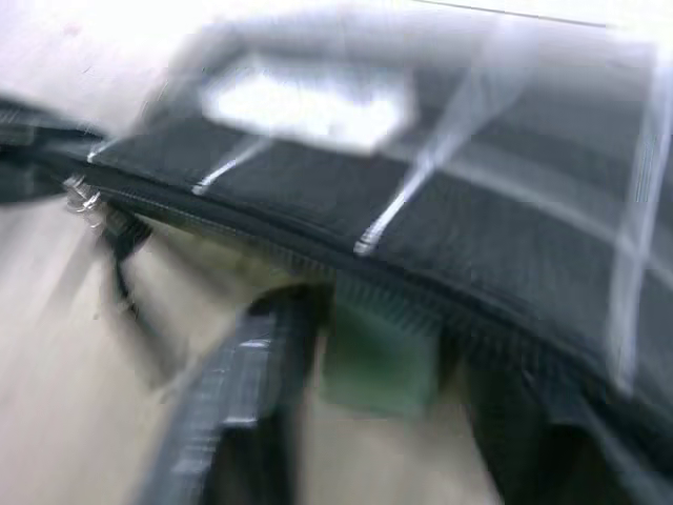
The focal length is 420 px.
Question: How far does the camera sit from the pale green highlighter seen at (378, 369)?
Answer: Around 8.2 cm.

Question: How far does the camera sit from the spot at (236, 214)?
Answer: Around 7.7 cm.

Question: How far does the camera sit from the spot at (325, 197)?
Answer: Around 8.2 cm.

